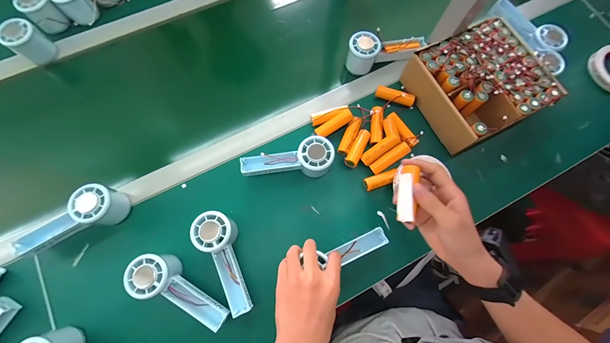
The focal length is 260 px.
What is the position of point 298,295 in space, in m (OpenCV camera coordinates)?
(-0.008, 0.147, 0.304)

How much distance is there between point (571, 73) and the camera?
1.746 feet

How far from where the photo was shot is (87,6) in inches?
19.85

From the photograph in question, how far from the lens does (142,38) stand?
3.111 ft

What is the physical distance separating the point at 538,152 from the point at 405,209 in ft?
1.20

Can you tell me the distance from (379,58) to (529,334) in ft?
1.55

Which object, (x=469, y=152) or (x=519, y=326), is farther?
(x=469, y=152)

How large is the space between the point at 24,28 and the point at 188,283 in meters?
0.54

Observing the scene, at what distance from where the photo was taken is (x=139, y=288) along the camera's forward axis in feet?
1.15

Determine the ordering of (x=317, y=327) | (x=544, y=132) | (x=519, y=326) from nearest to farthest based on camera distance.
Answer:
1. (x=317, y=327)
2. (x=519, y=326)
3. (x=544, y=132)

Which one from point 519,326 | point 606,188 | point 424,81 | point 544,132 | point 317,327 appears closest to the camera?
point 317,327

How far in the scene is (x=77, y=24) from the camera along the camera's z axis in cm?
52.7

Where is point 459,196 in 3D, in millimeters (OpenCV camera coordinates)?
(184, 30, 306)

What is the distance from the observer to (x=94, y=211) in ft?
1.23

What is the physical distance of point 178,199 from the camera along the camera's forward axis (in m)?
0.44

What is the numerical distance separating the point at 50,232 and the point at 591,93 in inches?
40.79

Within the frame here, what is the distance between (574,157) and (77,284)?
88.1cm

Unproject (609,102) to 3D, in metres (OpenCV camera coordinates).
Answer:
(0.633, -0.143, 0.534)

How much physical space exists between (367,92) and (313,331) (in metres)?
0.42

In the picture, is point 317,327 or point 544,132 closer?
point 317,327

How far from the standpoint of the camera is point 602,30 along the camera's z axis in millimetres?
587

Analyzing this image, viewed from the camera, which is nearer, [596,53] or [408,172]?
[408,172]

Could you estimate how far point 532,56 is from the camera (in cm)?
45.2
